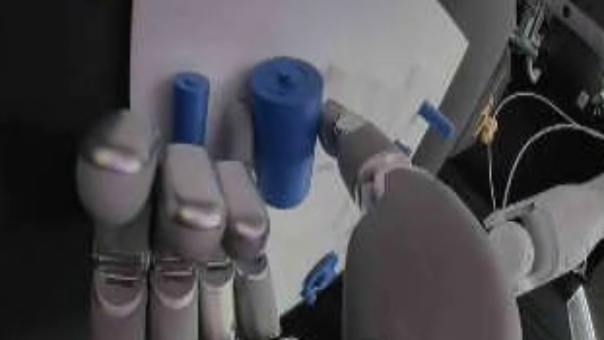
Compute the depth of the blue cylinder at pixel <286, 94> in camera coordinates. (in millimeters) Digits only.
107

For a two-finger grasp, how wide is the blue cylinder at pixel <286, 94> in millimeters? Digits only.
27

